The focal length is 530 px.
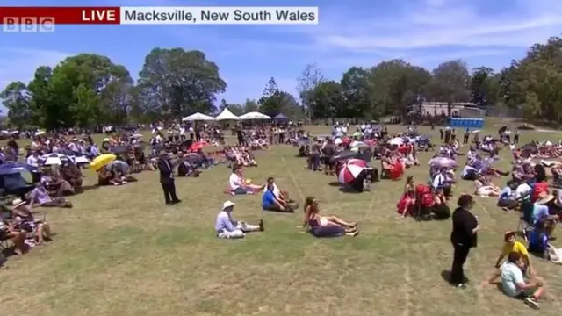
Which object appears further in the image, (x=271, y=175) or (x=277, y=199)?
(x=271, y=175)

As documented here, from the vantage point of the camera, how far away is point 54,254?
11.1m

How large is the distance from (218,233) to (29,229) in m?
4.22

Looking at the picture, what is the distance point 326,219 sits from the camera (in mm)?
12516

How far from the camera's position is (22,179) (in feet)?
54.7

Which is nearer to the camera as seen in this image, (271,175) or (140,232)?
(140,232)

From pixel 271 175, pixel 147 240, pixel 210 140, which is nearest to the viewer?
pixel 147 240

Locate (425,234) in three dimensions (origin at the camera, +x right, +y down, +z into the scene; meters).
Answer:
(3.37, 1.79, 12.47)

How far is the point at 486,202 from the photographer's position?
16766 millimetres

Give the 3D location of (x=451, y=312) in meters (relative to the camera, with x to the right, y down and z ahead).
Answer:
(2.52, 2.28, 7.88)

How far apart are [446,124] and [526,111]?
10682 mm

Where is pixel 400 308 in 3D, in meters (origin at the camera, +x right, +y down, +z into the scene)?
(1.80, 2.26, 8.04)

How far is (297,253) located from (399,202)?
575 centimetres

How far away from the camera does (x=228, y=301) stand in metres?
8.31

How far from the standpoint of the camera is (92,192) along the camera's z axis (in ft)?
63.0

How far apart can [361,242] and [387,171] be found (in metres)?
10.8

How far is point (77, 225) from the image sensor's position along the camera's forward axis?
14.0 meters

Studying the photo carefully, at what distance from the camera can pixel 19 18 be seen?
18.6m

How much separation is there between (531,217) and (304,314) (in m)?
6.57

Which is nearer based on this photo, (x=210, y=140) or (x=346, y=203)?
(x=346, y=203)

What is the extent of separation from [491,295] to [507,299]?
25cm

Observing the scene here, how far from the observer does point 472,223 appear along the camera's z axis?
8.55 meters

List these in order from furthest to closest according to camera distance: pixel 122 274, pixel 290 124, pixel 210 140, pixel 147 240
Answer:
pixel 290 124
pixel 210 140
pixel 147 240
pixel 122 274
